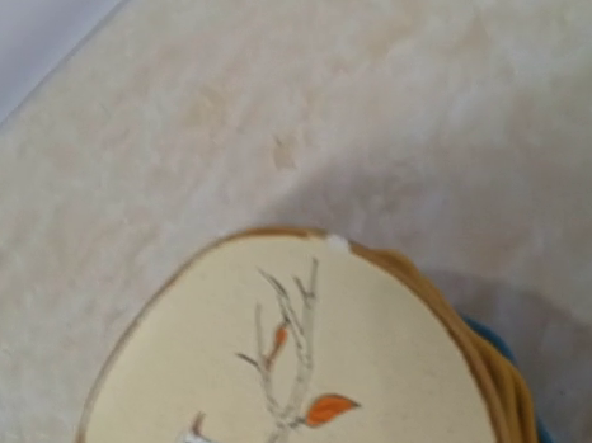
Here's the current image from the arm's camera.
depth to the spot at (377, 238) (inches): 11.1
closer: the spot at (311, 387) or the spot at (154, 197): spot at (311, 387)
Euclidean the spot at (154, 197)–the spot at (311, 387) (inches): 8.3
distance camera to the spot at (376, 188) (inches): 11.5
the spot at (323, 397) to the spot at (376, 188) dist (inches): 4.7
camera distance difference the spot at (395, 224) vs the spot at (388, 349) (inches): 3.9
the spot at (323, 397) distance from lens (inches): 7.9
